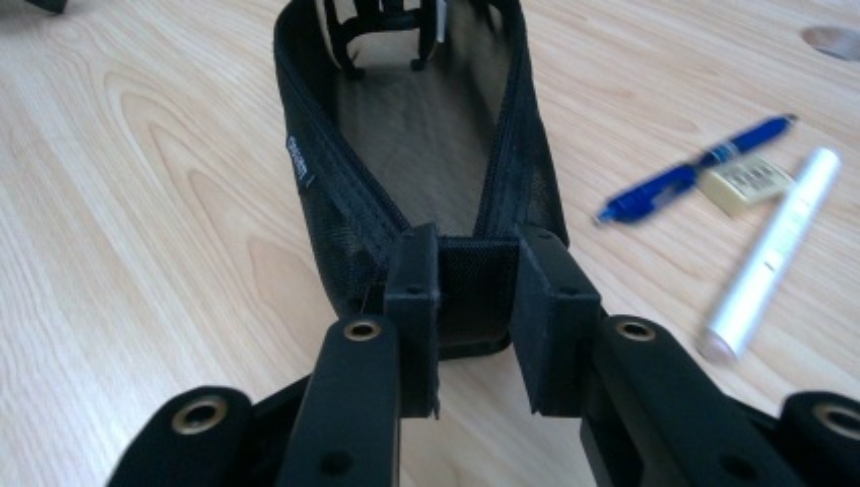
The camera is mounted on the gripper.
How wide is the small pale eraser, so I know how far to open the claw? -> Approximately 3.4 cm.
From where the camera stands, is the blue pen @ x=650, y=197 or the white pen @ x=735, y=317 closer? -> The white pen.
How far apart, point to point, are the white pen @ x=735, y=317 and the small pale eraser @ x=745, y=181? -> Approximately 7.6 cm.
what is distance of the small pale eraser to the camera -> Approximately 20.5 cm.
